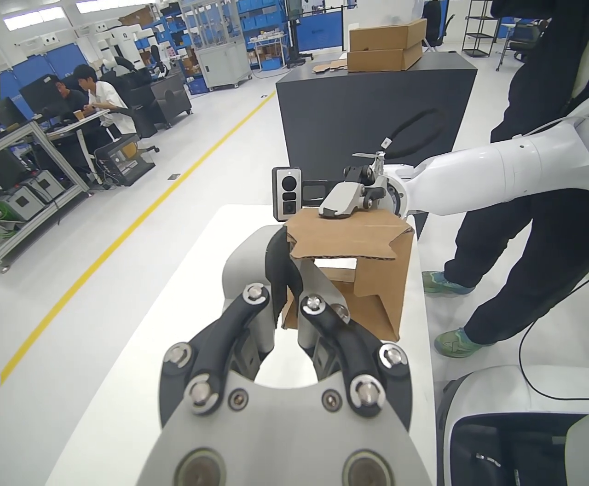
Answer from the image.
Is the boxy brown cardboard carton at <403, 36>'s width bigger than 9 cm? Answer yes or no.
no

